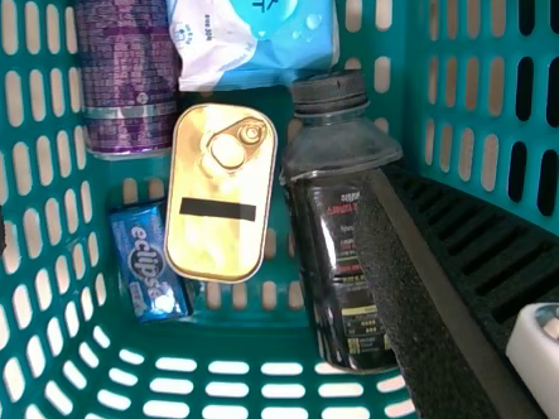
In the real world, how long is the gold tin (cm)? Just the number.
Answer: 10.0
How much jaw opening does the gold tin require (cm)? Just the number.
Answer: 5.6
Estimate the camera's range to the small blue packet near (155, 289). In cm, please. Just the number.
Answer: 31.8
